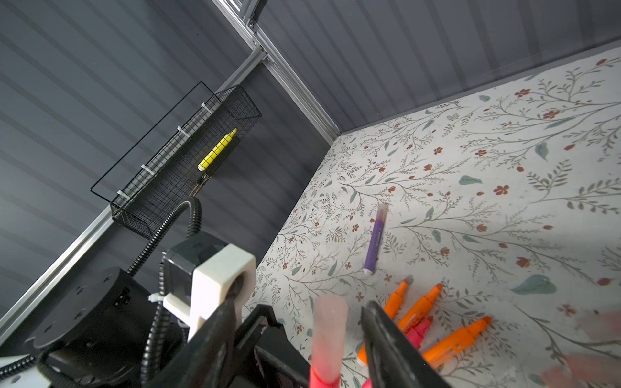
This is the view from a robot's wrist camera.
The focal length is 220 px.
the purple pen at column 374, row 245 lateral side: Right
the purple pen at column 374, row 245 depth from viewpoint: 38 centimetres
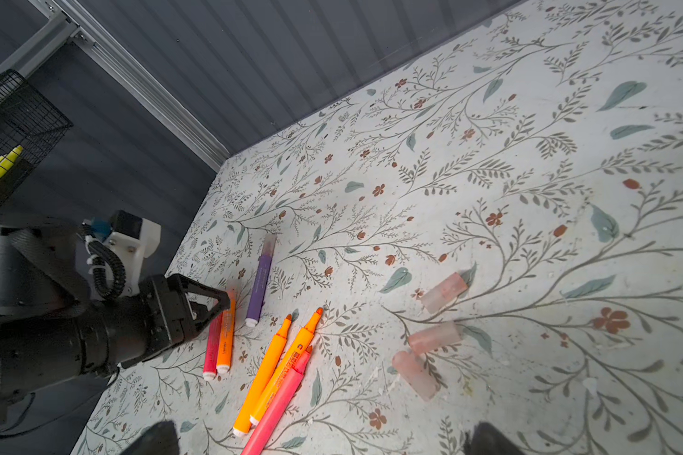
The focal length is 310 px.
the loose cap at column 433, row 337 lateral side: Right
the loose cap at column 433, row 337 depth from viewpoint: 23 centimetres
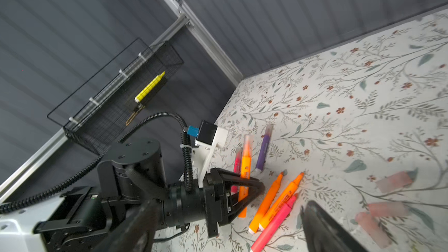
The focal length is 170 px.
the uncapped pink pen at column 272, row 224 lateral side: Right
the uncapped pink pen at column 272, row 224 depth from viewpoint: 29 centimetres
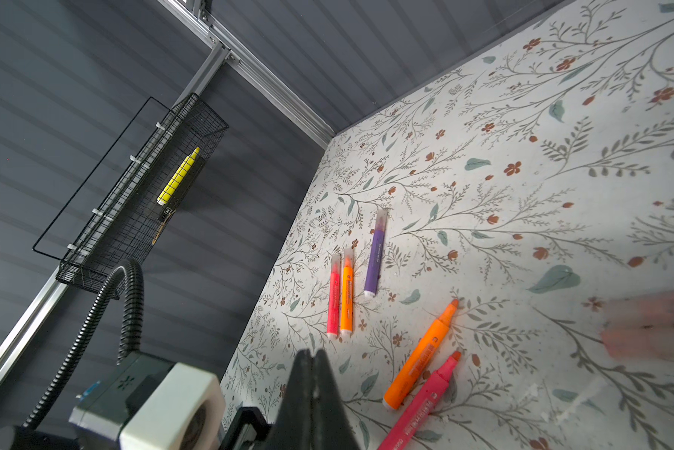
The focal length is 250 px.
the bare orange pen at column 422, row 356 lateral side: Right
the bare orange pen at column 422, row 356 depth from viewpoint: 25 centimetres
